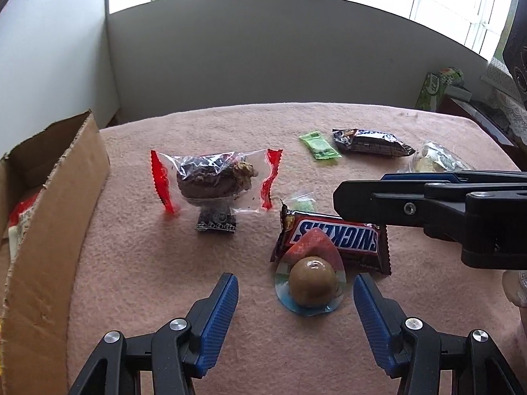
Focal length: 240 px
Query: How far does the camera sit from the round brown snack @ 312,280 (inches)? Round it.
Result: 5in from the camera.
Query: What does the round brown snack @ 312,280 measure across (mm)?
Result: Around 26mm across.
